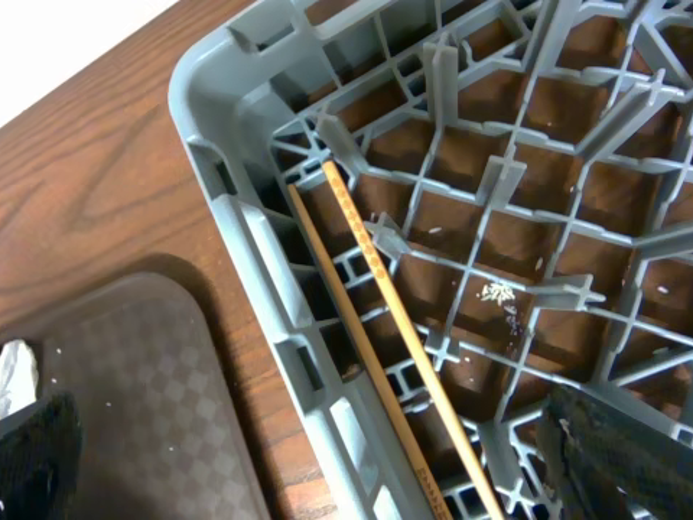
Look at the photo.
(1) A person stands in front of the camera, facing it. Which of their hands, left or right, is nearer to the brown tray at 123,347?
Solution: right
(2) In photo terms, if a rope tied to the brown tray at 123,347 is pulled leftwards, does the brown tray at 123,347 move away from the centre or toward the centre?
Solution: away from the centre
